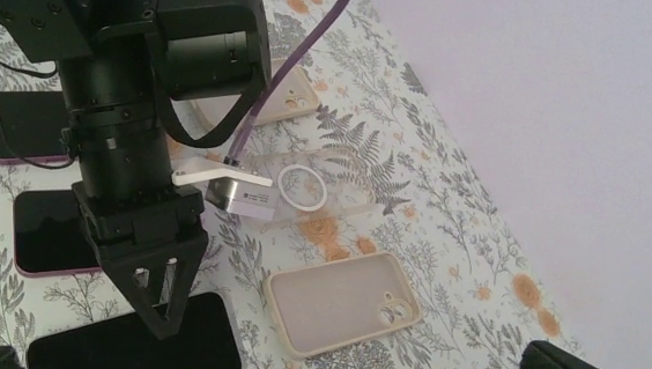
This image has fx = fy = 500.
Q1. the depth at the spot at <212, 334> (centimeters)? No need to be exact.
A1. 38 cm

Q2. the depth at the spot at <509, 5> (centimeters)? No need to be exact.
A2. 60 cm

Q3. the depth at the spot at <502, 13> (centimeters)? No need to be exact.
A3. 61 cm

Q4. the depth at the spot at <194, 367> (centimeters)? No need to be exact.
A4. 36 cm

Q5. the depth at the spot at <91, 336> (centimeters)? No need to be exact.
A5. 34 cm

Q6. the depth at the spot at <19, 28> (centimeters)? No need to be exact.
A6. 22 cm

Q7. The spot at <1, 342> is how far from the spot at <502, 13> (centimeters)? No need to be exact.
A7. 60 cm

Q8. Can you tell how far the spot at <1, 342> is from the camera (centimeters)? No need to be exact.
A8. 31 cm

